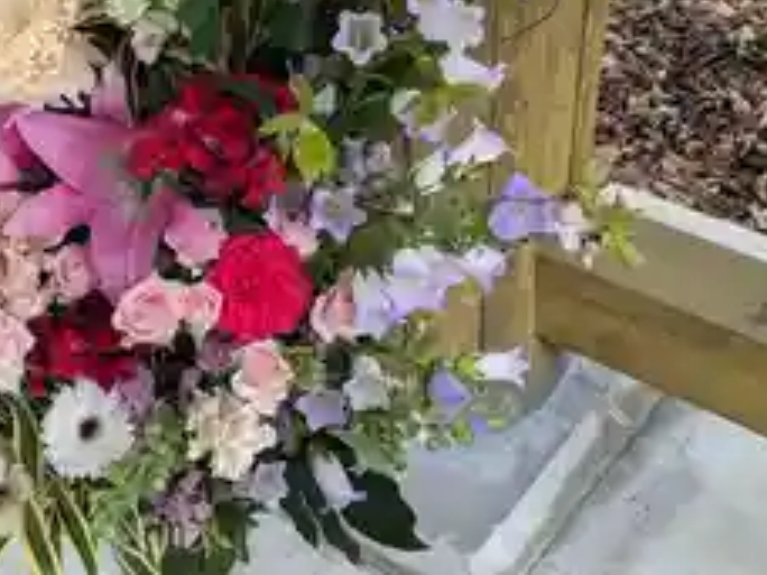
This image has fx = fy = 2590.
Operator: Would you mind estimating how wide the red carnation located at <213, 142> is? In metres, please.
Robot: Around 0.07 m across.
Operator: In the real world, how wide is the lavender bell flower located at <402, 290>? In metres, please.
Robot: Looks like 0.03 m.
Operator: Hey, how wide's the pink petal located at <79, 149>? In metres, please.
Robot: It measures about 0.04 m.
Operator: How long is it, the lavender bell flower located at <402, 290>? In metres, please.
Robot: I'd put the lavender bell flower located at <402, 290> at 0.06 m.
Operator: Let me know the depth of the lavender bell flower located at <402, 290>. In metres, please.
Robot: It's about 1.39 m away.
